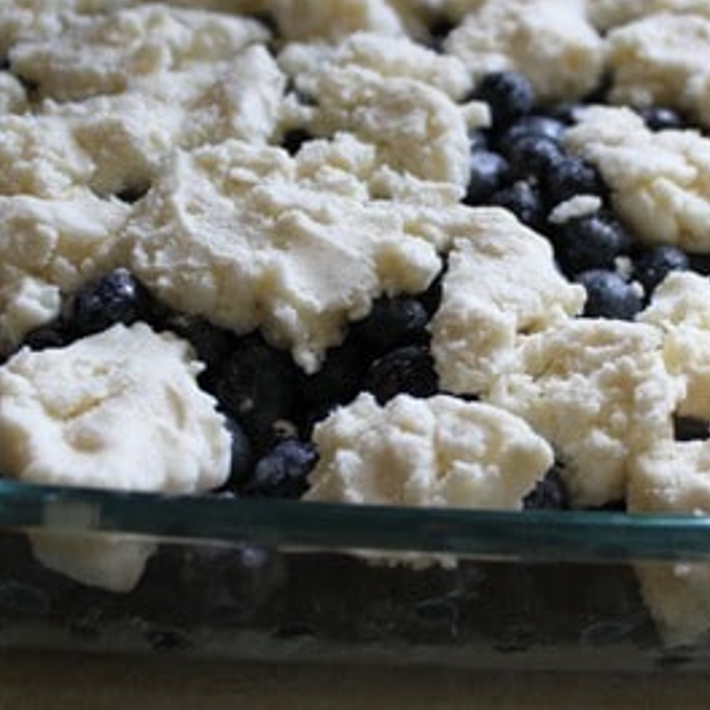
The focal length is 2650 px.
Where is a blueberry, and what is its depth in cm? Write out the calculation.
Pixel: (256, 388)
Opposite edges: (251, 337), (264, 445)
Size in the image = √((264 − 251)² + (445 − 337)²) = 109 px
Real size ≈ 1.6 cm
Distance = focal length × real size ÷ size in the image = 2650 × 1.6 ÷ 109 = 38.9 cm
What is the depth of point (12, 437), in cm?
36.6
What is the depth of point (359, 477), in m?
0.373
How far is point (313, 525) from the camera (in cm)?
35.3
